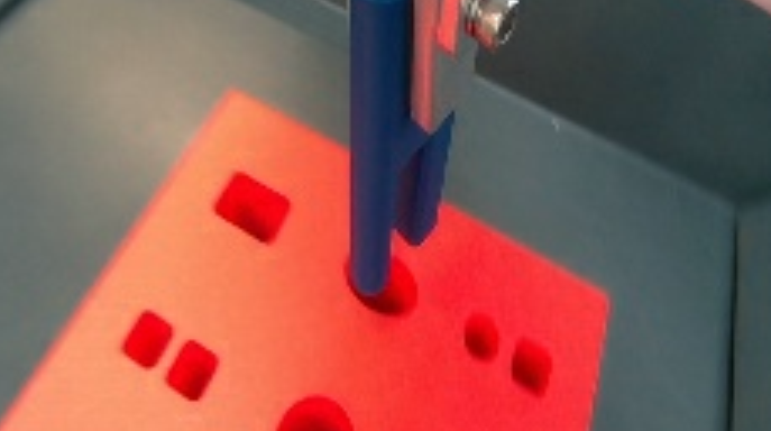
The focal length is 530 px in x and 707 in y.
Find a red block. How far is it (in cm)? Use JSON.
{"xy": [173, 415], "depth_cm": 22.5}
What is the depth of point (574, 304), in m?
0.27
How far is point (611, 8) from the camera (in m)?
0.34
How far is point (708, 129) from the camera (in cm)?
35.1
